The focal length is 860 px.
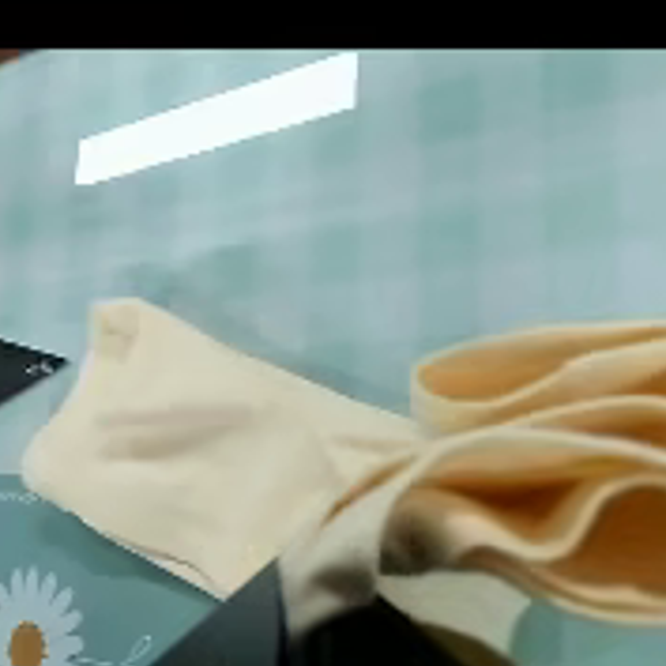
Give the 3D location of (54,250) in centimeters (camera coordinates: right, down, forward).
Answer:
(-22.6, -6.7, 69.9)

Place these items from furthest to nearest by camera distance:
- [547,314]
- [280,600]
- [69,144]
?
1. [69,144]
2. [547,314]
3. [280,600]

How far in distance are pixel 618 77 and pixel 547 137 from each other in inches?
1.80

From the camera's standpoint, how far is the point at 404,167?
0.539 metres

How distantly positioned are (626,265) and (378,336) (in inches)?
5.63

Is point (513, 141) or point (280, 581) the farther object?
point (513, 141)

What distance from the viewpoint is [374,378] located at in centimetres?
51.0

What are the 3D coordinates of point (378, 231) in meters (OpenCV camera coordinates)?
(0.027, -0.062, 0.537)

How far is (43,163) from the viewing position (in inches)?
28.89

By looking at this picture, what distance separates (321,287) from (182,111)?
208 mm

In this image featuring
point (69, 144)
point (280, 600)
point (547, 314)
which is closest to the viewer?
point (280, 600)

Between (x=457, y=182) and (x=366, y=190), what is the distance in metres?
0.060

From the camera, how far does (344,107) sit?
22.65 inches

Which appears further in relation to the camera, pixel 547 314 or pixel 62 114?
pixel 62 114

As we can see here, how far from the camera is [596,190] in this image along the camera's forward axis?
0.474 m

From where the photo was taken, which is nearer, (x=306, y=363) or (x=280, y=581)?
(x=280, y=581)

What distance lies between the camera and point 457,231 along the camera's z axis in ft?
1.672

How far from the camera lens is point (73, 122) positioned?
0.725 metres

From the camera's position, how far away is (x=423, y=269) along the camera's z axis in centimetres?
51.4

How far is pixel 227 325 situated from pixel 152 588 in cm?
17.9

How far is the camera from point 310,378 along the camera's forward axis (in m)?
0.534

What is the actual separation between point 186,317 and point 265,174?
0.112 m

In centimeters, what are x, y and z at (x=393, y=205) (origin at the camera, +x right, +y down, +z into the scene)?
(3.6, -7.7, 53.7)
